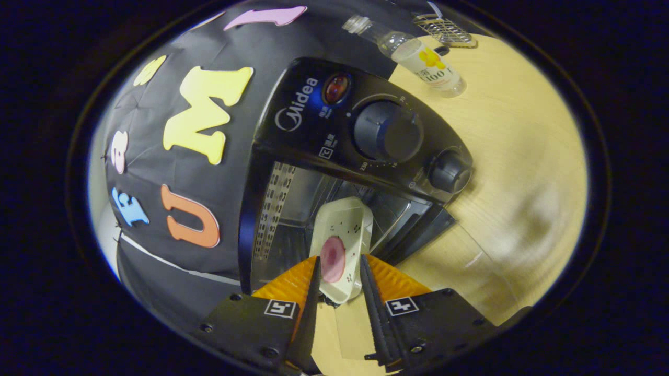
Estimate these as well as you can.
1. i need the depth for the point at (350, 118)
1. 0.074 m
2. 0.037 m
1. 0.074 m
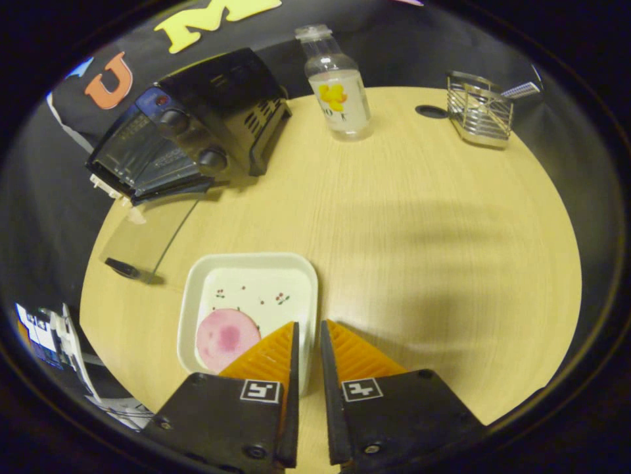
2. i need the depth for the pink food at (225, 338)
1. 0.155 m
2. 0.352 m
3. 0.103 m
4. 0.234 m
1. 0.155 m
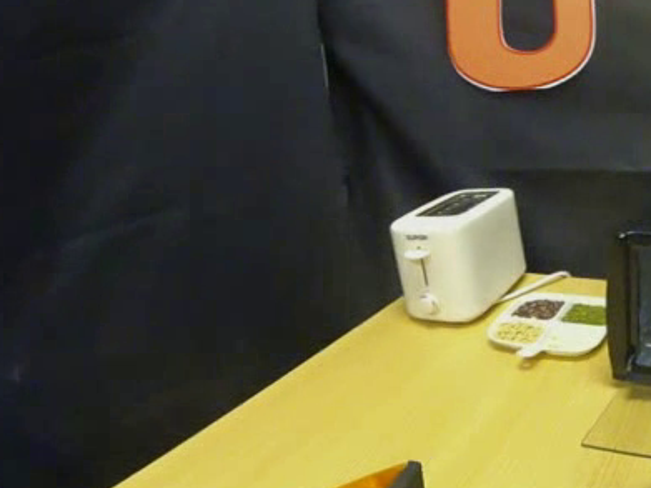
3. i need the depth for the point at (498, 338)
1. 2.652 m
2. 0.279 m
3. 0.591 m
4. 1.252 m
3. 0.591 m
